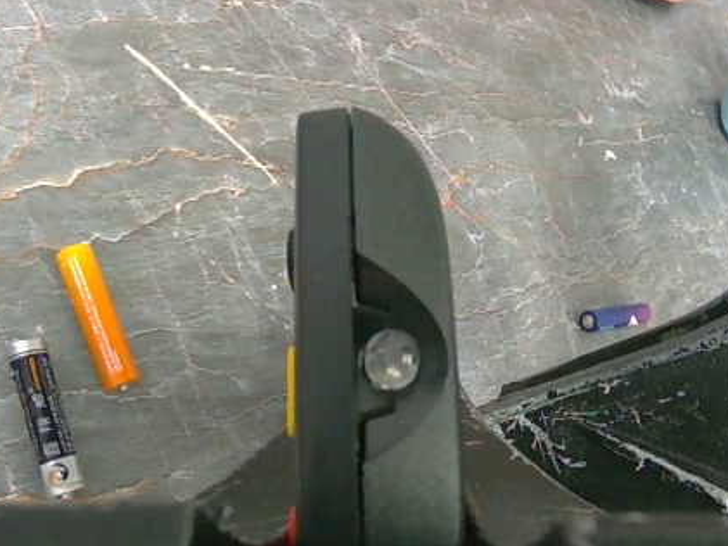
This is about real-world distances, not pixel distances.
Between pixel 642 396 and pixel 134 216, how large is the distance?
161 mm

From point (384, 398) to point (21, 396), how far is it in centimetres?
14.0

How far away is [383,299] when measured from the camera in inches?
3.05

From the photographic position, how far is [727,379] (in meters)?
0.134

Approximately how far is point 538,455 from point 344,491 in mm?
92

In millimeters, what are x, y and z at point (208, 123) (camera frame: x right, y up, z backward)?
(-55, 53, -248)

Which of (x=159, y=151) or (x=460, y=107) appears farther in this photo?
(x=460, y=107)

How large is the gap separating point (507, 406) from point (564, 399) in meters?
0.014

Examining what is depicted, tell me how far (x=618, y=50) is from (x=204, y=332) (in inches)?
13.13

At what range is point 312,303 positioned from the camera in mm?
78

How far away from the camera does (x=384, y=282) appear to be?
0.077 meters

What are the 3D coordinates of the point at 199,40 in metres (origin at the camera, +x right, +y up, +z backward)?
(-0.061, 0.087, -0.260)

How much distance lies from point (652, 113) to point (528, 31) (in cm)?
10.3

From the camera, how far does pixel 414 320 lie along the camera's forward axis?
0.077 m

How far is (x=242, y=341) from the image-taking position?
8.78 inches

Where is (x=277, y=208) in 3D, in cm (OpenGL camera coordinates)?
(-3.1, 2.3, -24.9)

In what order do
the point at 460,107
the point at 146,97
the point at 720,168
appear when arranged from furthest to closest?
1. the point at 720,168
2. the point at 460,107
3. the point at 146,97

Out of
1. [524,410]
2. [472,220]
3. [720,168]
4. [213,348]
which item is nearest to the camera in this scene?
[524,410]

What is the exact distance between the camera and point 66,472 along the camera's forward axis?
0.176 meters

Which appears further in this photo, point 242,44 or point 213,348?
point 242,44

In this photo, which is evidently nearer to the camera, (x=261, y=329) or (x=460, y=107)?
(x=261, y=329)

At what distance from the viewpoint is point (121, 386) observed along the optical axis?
0.196m

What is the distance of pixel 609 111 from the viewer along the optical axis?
0.390 metres
